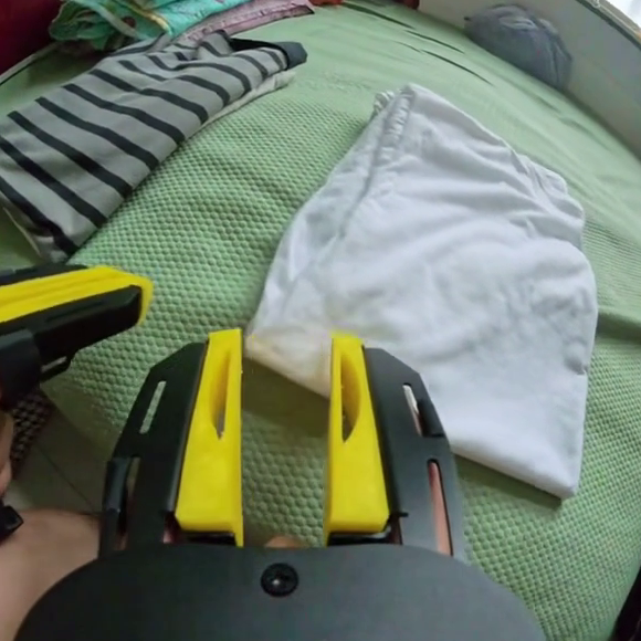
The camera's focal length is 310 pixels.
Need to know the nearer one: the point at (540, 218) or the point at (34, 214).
Going with the point at (34, 214).
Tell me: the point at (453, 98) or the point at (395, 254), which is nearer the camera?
That's the point at (395, 254).
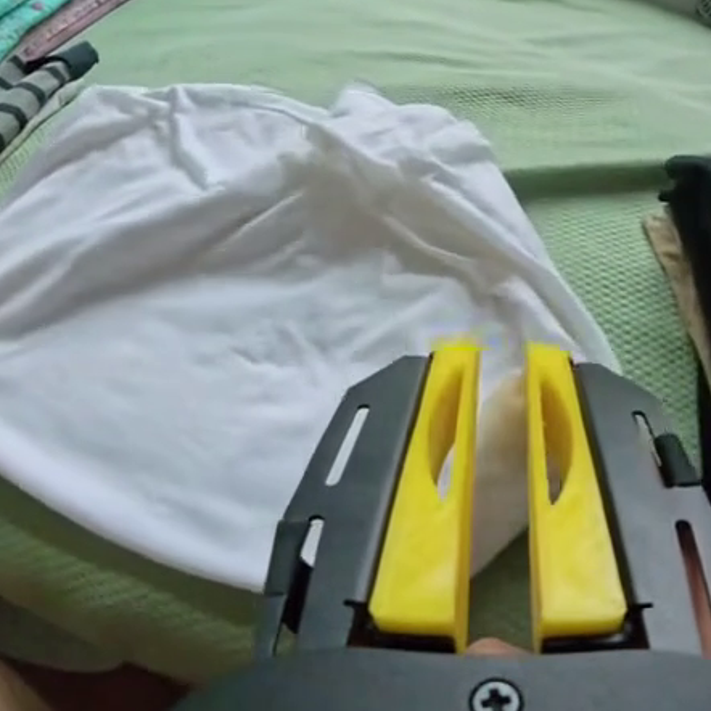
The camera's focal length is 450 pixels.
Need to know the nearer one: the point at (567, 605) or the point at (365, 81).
Going with the point at (567, 605).
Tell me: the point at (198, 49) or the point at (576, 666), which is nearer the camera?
That's the point at (576, 666).
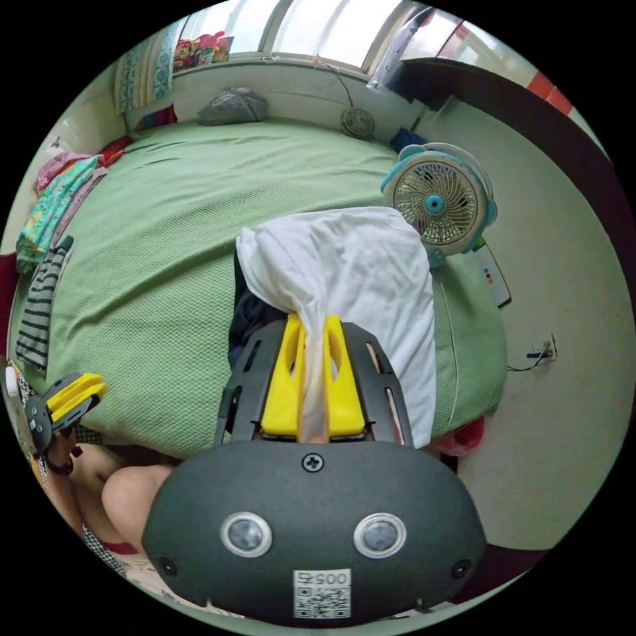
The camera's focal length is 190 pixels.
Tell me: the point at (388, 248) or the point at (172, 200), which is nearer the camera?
That's the point at (388, 248).
